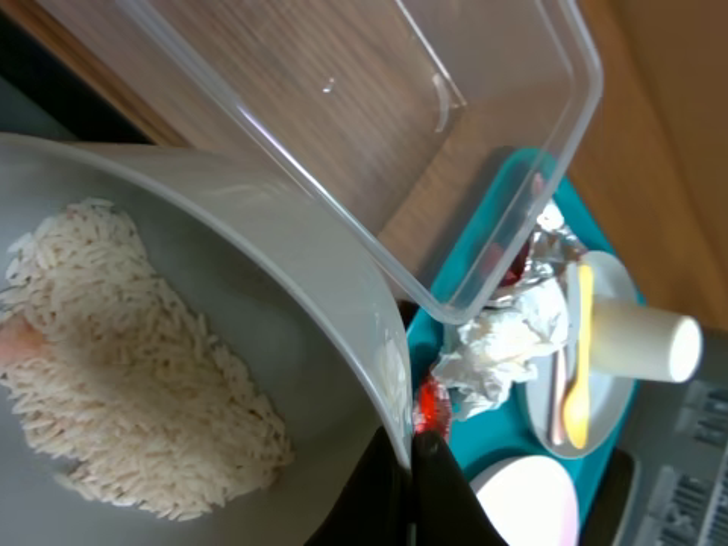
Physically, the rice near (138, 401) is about 81 millimetres in length.
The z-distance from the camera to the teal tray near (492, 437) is 395 millimetres.
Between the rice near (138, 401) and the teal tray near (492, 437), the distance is 317 millimetres.
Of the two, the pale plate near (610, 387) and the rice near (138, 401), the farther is the pale plate.
